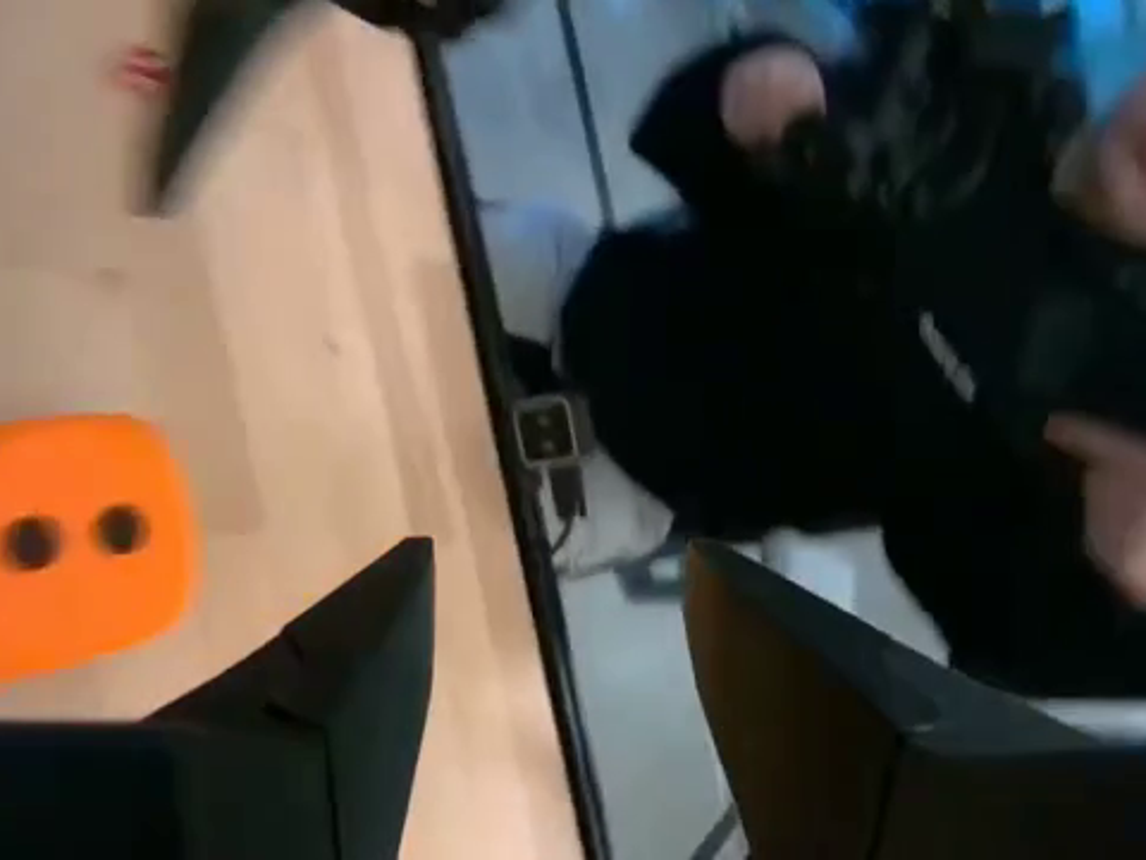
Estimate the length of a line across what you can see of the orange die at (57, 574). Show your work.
Actual span ≈ 8.2 cm
Opposite edges: (39, 422), (69, 668)
Span in pixels = sqrt((69 - 39)^2 + (668 - 422)^2) = 248 px
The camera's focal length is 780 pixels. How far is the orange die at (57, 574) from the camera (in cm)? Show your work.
Depth = focal length * actual span / span in pixels = 780 * 8.2 / 248 = 25.8 cm
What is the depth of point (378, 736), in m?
0.072
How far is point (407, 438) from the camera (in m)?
0.457
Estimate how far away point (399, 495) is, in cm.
44.6
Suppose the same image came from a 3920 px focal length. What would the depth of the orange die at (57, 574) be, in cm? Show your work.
Depth = focal length * actual span / span in pixels = 3920 * 8.2 / 248 = 129.6 cm
